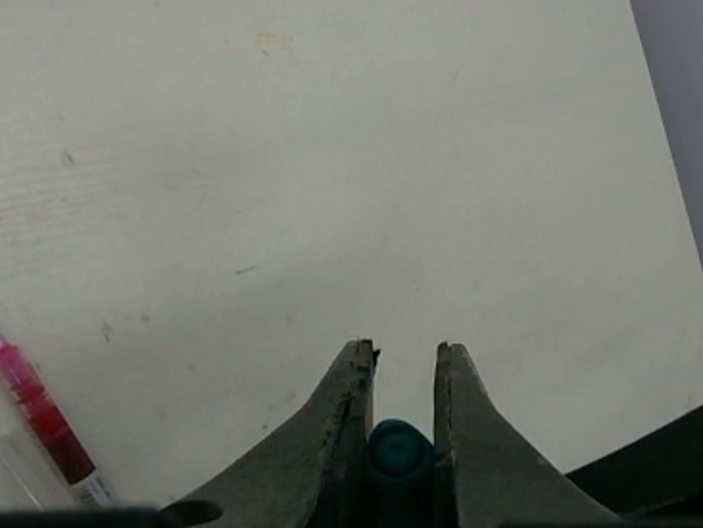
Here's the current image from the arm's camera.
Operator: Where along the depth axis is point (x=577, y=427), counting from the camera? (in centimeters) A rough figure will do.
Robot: Around 45 centimeters.
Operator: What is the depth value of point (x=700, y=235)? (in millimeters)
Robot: Around 629 millimeters.
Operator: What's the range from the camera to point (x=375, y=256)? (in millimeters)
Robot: Around 375 millimeters.
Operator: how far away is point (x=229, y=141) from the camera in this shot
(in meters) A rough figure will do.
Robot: Around 0.33 meters.
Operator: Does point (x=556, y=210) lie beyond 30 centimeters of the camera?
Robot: Yes.
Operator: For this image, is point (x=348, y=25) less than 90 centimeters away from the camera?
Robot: Yes.
